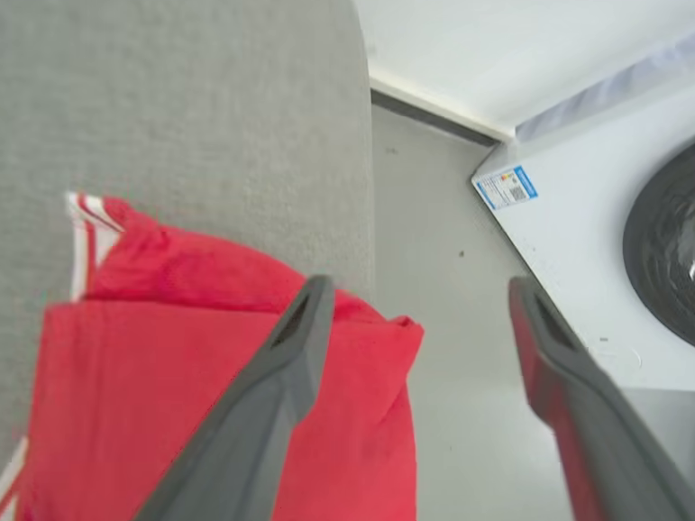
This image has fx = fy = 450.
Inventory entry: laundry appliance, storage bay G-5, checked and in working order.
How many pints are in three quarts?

Six pints

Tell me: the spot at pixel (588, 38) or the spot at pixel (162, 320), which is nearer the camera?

spot at pixel (162, 320)

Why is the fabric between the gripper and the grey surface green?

The fabric isn't green; it is red with some white trim.

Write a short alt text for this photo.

A gripper reaches toward a bright piece of fabric draped on a grey surface, with a white appliance standing nearby.

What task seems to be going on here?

Picking up or handling clothing

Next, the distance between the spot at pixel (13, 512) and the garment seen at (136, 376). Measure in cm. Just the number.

6.3

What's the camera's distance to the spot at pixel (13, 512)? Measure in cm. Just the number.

17.1

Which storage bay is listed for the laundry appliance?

The laundry appliance is listed in storage bay G-5.

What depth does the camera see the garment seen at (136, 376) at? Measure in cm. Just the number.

17.8

